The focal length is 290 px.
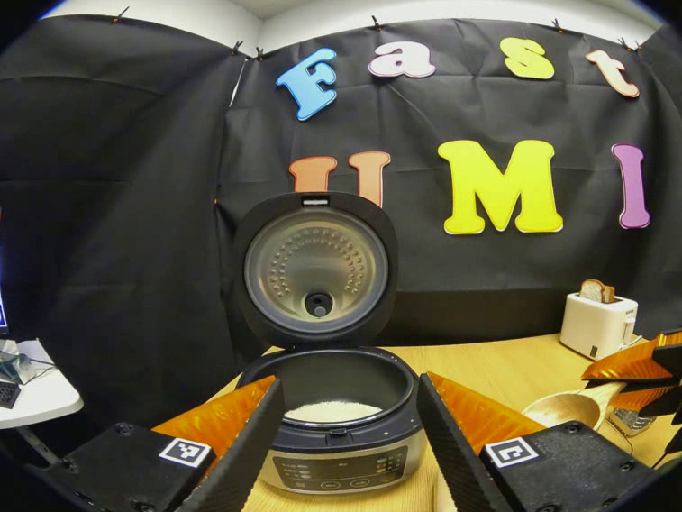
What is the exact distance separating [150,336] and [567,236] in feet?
4.036

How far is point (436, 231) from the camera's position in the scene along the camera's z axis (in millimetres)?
687

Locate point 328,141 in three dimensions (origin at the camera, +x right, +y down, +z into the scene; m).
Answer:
(-0.041, -0.382, 0.783)

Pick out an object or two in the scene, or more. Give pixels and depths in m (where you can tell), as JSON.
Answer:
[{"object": "rice cooker", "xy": [335, 424], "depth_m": 0.194}, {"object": "wooden spoon", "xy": [566, 408]}]

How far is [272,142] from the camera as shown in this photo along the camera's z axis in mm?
847

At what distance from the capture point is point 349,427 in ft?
0.632

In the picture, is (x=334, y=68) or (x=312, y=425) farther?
(x=334, y=68)

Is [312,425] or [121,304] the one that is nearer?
[312,425]

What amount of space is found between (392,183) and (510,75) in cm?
54.8

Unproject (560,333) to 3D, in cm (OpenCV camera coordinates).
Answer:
(60.5, 24.3, 59.1)

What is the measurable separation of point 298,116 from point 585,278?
39.82 inches

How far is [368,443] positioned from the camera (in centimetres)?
17.2

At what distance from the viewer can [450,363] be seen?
565mm

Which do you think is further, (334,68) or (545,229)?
(334,68)

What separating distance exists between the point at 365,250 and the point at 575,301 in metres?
0.549

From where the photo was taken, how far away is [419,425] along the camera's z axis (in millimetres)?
192

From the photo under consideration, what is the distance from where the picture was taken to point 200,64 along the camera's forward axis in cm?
74.0

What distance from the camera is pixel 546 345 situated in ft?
1.793
